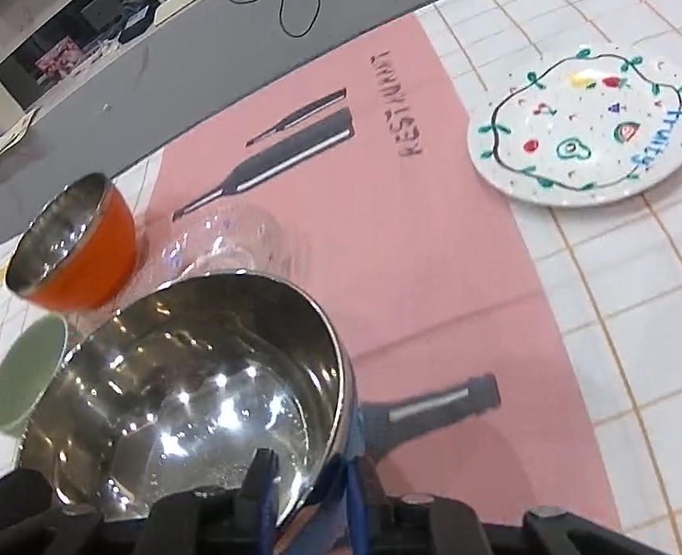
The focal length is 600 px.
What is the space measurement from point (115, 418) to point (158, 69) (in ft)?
4.76

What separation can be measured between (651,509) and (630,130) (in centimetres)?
20.3

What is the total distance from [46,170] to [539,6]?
160.8 cm

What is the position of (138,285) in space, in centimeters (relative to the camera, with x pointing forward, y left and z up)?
(44.8, 15.7, -0.5)

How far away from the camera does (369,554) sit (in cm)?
8.9

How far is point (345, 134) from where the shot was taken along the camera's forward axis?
42.5cm

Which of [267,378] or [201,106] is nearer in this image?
[267,378]

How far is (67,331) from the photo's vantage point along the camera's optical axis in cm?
37.3

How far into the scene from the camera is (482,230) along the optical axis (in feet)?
1.01

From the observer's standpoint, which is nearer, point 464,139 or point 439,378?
point 439,378

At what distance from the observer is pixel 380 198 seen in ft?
1.19

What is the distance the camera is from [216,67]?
1.47 metres

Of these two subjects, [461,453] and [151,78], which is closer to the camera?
[461,453]

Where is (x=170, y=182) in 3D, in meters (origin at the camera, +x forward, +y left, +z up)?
(0.530, 0.155, 0.089)

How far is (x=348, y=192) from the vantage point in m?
0.38

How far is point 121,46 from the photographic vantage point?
4.789 ft

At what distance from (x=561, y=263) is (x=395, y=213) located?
110 millimetres

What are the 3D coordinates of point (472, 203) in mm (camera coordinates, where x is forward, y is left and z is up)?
(324, -72, 41)

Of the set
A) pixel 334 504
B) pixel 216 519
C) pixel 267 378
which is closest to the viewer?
pixel 216 519

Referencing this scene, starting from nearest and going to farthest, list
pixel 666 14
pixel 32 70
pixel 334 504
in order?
pixel 334 504 < pixel 666 14 < pixel 32 70

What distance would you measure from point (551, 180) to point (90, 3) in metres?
1.67

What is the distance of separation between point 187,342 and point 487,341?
136mm

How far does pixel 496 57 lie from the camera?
39.8 centimetres
